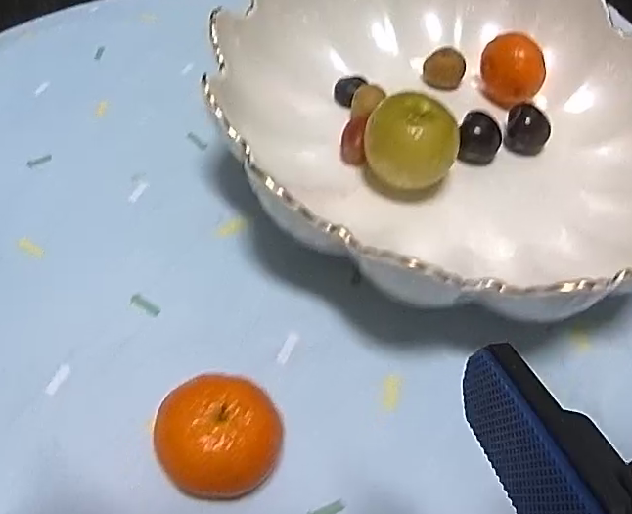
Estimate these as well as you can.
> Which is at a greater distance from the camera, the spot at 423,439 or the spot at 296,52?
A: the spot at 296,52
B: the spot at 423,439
A
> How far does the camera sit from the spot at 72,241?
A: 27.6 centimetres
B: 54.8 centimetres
A
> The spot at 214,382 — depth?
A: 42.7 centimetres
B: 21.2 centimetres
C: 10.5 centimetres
B
